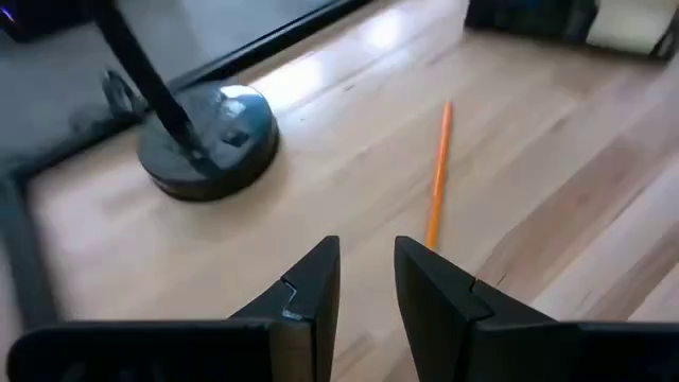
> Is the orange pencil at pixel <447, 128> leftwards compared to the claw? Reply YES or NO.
NO.
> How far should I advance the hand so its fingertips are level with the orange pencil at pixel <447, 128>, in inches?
8.7in.
